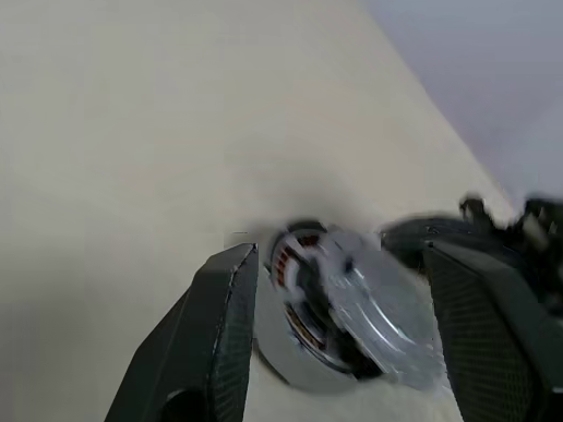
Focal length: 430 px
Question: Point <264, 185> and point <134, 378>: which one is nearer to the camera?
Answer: point <134, 378>

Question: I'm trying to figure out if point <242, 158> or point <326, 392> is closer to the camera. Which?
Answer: point <326, 392>

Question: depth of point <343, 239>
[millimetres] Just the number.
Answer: 209

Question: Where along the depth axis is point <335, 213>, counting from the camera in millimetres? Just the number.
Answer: 305

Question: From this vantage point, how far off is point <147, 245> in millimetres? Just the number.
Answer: 192

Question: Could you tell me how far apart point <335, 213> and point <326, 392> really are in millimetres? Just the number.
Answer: 135

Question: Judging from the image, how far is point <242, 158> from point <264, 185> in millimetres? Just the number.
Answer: 22

